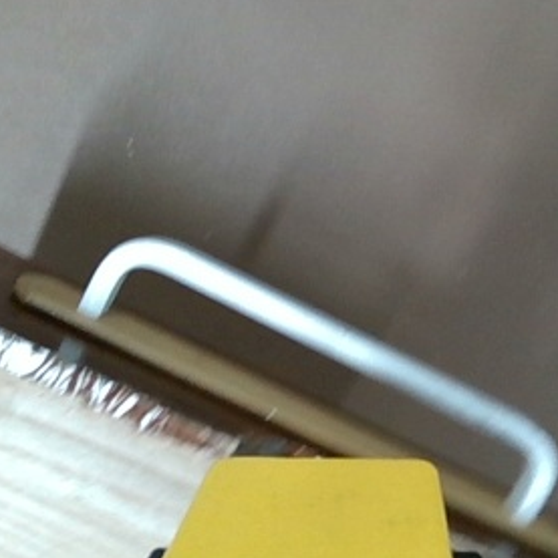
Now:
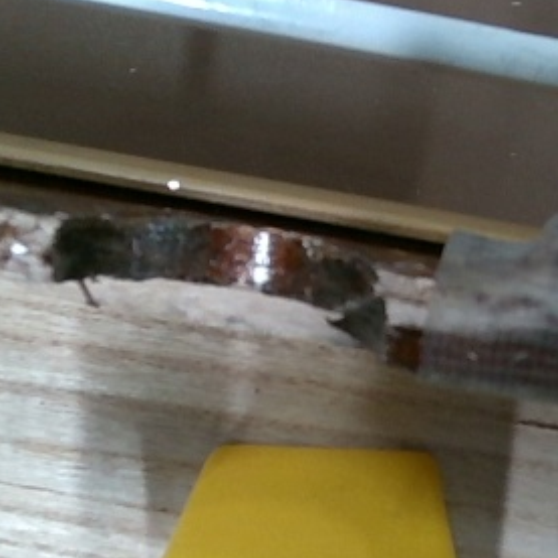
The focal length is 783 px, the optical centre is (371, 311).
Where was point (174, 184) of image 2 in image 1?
[273, 413]
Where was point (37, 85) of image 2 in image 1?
[139, 224]
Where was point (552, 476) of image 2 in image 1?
out of view
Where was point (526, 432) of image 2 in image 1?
hidden
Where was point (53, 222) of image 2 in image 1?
[235, 441]
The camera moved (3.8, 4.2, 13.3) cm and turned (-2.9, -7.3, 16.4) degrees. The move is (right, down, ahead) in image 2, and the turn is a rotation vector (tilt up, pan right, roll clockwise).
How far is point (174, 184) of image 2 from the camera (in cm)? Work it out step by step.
Same point in image 1: (273, 413)
Lens distortion: small
With the camera's turn undone = (273, 413) rotated by (2.9, 7.3, -16.4) degrees = (399, 382)
Disparity in x = 399 − 174 = 225 px
Pixels from centre = 399 − 371 = 28 px
Depth = (focal length × move right − pixels from centre × move ahead) / disparity = (783 × 3.8 − 28 × 13.3) / 225 = (2975.4 − 372.4) / 225 = 2603 / 225 = 11.6 cm
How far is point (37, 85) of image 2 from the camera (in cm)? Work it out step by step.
Same point in image 1: (139, 224)
Lens distortion: small
With the camera's turn undone = (139, 224) rotated by (2.9, 7.3, -16.4) degrees = (222, 241)
Disparity in x = 222 − 37 = 185 px
Pixels from centre = 222 − 371 = -149 px
Depth = (focal length × move right − pixels from centre × move ahead) / disparity = (783 × 3.8 − (-149) × 13.3) / 185 = (2975.4 − (-1981.7)) / 185 = 4957.1 / 185 = 26.8 cm
